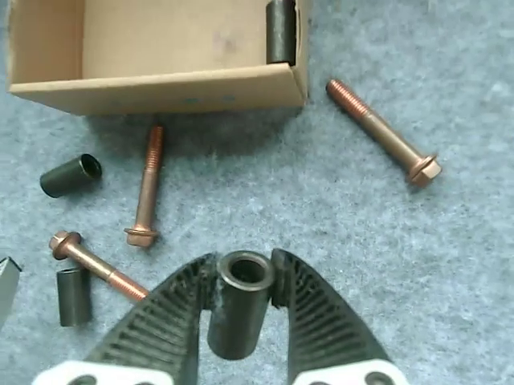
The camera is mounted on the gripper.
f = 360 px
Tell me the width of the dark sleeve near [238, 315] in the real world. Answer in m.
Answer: 0.017 m
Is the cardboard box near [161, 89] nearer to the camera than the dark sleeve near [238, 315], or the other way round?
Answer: the dark sleeve
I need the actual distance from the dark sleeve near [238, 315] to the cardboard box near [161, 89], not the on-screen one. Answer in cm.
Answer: 11.9 cm
